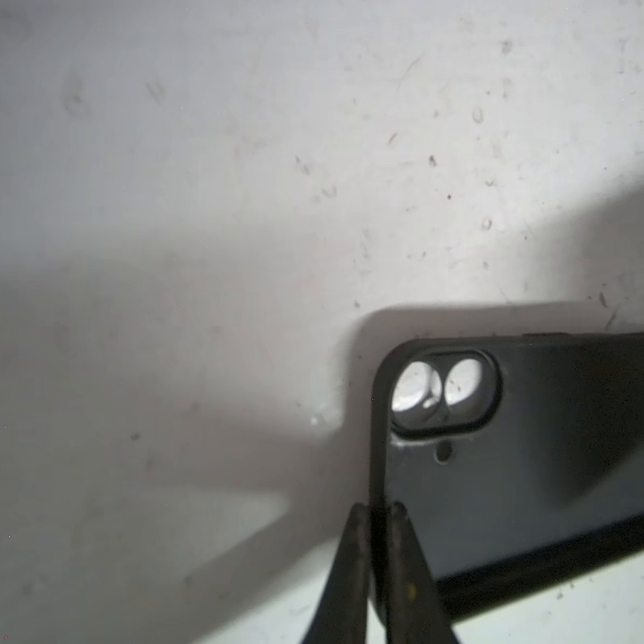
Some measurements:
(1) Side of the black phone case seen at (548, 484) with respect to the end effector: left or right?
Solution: Right.
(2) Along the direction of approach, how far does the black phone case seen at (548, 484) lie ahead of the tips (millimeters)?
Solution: 26 millimeters.
